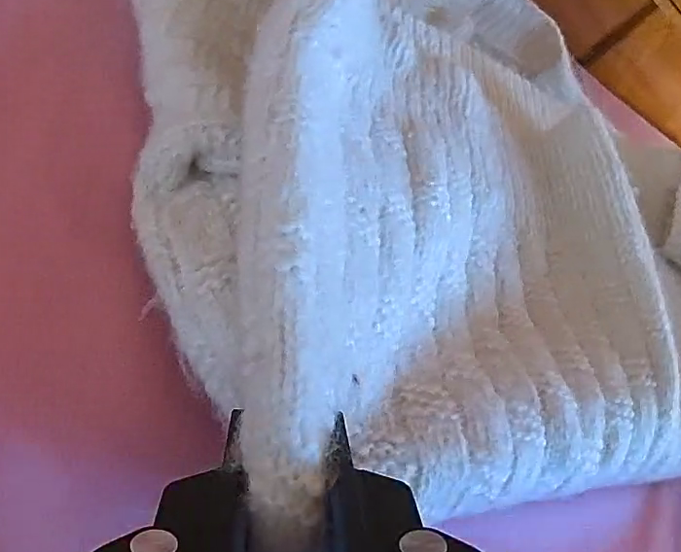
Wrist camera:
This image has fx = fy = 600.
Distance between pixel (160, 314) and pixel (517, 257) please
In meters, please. approximately 0.145 meters
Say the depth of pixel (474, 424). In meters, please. approximately 0.173 meters
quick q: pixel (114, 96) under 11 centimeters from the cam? no
